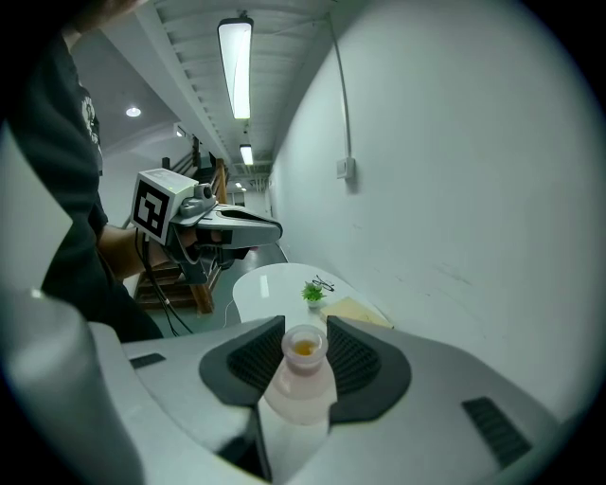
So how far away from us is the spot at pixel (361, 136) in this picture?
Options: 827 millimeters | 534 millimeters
534 millimeters
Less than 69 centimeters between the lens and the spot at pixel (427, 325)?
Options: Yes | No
Yes
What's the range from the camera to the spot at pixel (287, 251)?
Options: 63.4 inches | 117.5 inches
117.5 inches
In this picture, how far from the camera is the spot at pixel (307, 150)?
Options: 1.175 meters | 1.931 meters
1.175 meters
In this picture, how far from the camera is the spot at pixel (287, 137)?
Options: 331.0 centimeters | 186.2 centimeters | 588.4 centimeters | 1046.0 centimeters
186.2 centimeters
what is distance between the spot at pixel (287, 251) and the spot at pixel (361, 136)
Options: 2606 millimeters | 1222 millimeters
2606 millimeters
